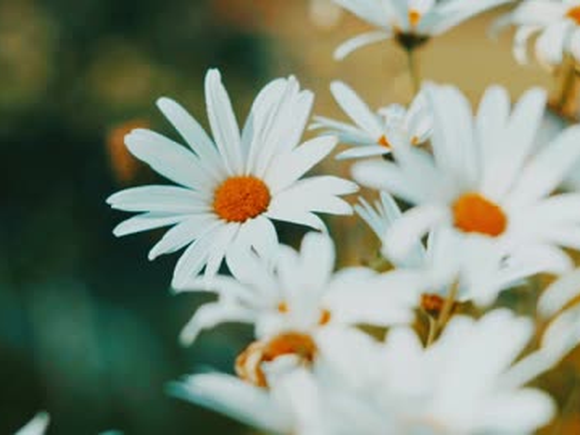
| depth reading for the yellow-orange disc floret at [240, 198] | 34.0 cm |
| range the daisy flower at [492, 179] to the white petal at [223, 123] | 7.2 cm |
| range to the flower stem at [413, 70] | 35.8 cm |
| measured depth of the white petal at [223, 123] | 34.8 cm |
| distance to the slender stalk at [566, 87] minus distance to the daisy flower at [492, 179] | 7.3 cm |
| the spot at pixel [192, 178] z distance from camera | 34.6 cm |
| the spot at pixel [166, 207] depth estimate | 34.1 cm |
